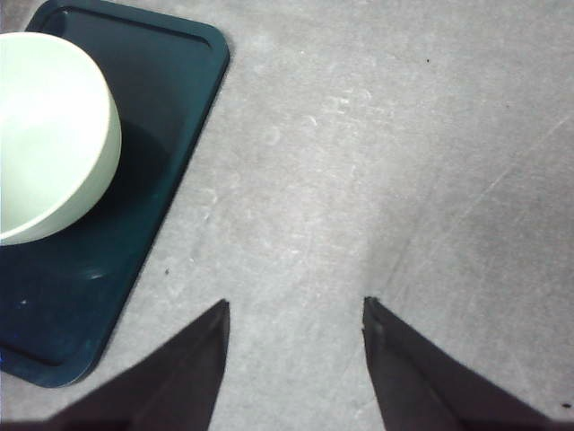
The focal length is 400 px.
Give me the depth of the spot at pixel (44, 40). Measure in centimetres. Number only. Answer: 24.8
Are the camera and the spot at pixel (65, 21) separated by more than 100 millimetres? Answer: Yes
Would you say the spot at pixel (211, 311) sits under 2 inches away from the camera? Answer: No
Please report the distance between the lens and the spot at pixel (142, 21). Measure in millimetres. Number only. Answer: 314
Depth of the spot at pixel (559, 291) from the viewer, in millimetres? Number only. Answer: 248
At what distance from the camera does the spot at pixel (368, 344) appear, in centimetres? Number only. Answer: 11.4
